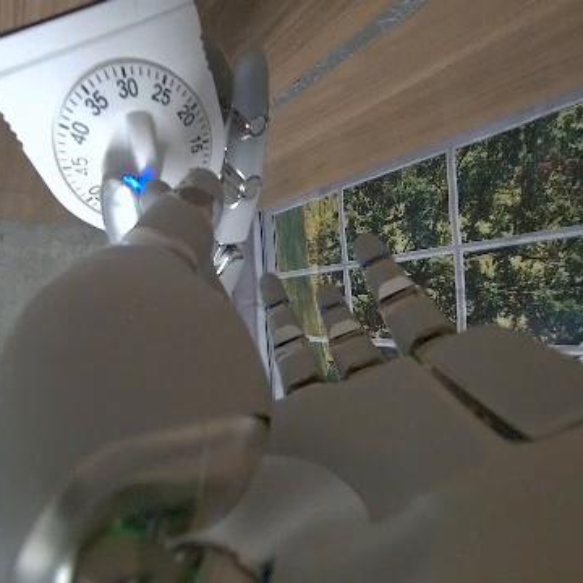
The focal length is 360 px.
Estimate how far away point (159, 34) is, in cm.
13.2
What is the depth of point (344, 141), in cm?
50.2
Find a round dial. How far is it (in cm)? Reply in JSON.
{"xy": [130, 88], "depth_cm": 13.9}
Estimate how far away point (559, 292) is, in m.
0.44
